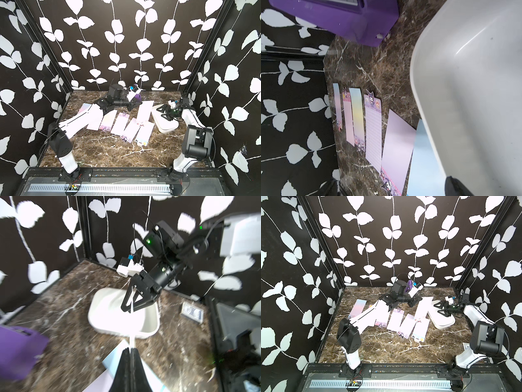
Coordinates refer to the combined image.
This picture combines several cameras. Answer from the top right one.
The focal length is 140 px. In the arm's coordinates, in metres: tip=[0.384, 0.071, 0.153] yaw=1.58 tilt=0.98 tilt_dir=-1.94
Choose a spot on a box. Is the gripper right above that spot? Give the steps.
Box: pixel (517, 83)
Going straight down, the gripper lands at: (480, 137)
Offset right in the image ~ 0.028 m
Offset up in the image ~ 0.064 m
Image right, in the arm's axes = (cos(yaw), sin(yaw)) = (cos(1.58), sin(1.58)) = (-0.009, 1.000)
Image up, in the arm's axes = (-sin(yaw), cos(yaw)) = (-1.000, -0.009)
Move = offset right * image right + offset up * image up = 0.028 * (-0.009, 1.000) + 0.064 * (-1.000, -0.009) = (-0.064, 0.027) m
New position = tip + move = (0.384, 0.071) + (-0.064, 0.027) = (0.320, 0.098) m
Length of the move = sqrt((-0.064)**2 + 0.027**2) = 0.069 m
Lined up (within 0.02 m)? 0.069 >= 0.02, so no
